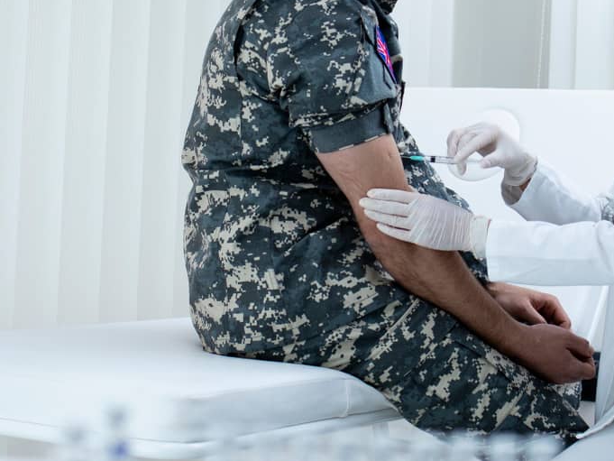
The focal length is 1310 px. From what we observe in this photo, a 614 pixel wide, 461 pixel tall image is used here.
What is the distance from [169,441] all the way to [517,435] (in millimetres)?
604

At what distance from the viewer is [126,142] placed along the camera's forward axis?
2358 millimetres

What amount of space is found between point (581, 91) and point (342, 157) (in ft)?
2.95

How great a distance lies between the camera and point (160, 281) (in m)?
2.50

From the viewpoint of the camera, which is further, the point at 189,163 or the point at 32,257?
the point at 32,257

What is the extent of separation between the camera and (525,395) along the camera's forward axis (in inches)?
70.4

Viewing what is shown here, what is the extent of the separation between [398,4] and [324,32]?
1564mm

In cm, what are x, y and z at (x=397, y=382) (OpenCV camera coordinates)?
(12, 20, 171)

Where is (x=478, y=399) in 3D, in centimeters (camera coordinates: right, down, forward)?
(23, 22, 173)

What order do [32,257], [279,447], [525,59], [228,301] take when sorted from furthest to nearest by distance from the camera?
[525,59] → [32,257] → [228,301] → [279,447]

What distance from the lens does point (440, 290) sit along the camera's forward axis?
5.78 feet

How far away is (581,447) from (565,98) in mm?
834

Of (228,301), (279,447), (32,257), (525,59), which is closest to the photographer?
(279,447)

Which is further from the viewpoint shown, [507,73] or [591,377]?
[507,73]

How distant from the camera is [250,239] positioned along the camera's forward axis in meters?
1.73

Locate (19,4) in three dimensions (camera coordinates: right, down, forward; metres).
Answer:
(-0.46, -0.37, 2.11)

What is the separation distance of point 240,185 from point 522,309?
1.74ft

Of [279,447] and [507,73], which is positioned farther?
[507,73]

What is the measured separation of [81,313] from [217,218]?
0.63 metres

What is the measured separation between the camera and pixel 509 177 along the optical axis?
2.08m

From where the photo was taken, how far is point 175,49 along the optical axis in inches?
96.4

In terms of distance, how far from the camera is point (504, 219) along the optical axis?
1.89 m

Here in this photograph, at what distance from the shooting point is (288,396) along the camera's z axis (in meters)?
1.54
